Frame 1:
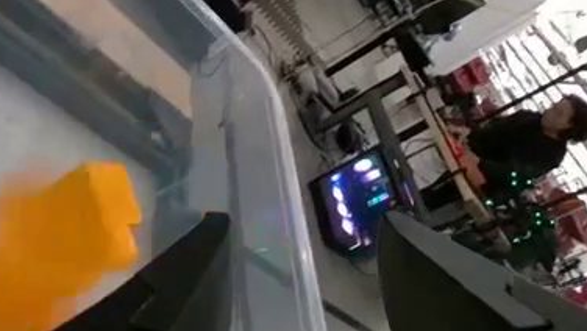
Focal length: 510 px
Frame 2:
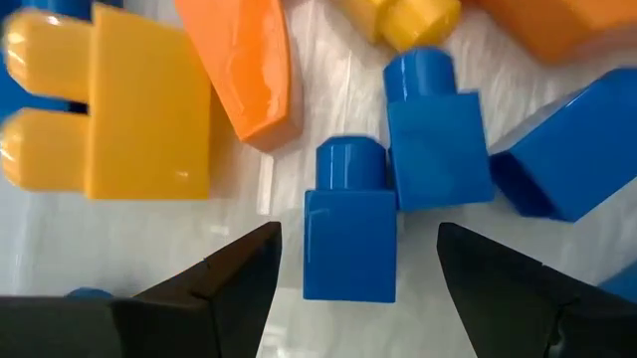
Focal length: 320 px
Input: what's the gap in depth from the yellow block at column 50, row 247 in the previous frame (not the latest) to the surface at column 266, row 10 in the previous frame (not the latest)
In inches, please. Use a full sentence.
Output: The depth of the surface at column 266, row 10 in the previous frame (not the latest) minus the depth of the yellow block at column 50, row 247 in the previous frame (not the latest) comes out to 141.2 inches.
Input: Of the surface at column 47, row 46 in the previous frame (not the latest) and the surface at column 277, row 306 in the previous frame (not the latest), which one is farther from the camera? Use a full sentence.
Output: Of the surface at column 277, row 306 in the previous frame (not the latest) and the surface at column 47, row 46 in the previous frame (not the latest), the more distant from the viewpoint is the surface at column 47, row 46 in the previous frame (not the latest).
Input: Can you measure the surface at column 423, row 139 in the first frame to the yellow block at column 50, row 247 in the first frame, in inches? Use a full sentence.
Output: Measured point to point, the surface at column 423, row 139 in the first frame and the yellow block at column 50, row 247 in the first frame are 136.2 inches apart.
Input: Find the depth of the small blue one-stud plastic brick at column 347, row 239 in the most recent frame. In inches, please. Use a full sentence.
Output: In camera coordinates, the small blue one-stud plastic brick at column 347, row 239 in the most recent frame has a depth of 4.3 inches.
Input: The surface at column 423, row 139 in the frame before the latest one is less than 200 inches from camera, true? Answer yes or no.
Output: yes
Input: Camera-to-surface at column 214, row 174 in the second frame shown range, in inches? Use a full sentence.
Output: The surface at column 214, row 174 in the second frame shown sits 5.7 inches from the camera.
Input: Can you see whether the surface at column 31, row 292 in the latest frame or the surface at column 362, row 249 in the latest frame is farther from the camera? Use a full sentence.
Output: Of the two, the surface at column 31, row 292 in the latest frame and the surface at column 362, row 249 in the latest frame, the farther is the surface at column 31, row 292 in the latest frame.
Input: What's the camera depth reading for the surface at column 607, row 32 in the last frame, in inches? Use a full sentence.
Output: The camera is separated from the surface at column 607, row 32 in the last frame by 4.3 inches.
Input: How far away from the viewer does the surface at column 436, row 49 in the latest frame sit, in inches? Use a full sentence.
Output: The image puts the surface at column 436, row 49 in the latest frame at a depth of 4.6 inches.
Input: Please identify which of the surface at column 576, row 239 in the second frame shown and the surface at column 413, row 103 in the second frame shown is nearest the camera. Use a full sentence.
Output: Of the surface at column 413, row 103 in the second frame shown and the surface at column 576, row 239 in the second frame shown, the one nearer the lens is the surface at column 413, row 103 in the second frame shown.
